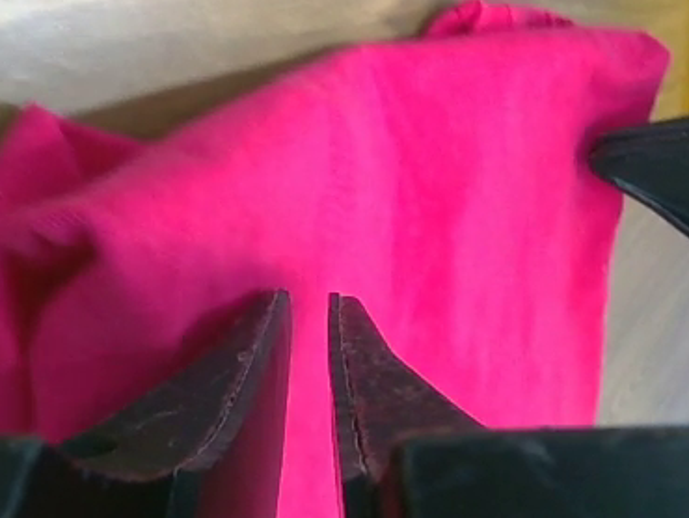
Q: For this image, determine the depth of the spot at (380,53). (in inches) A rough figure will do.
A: 7 in
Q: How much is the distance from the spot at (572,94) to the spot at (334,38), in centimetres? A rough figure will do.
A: 9 cm
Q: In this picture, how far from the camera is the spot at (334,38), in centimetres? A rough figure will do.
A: 19 cm
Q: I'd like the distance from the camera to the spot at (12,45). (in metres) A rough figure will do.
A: 0.13 m
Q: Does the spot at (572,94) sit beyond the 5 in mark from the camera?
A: yes
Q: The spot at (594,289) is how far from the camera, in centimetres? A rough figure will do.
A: 30 cm
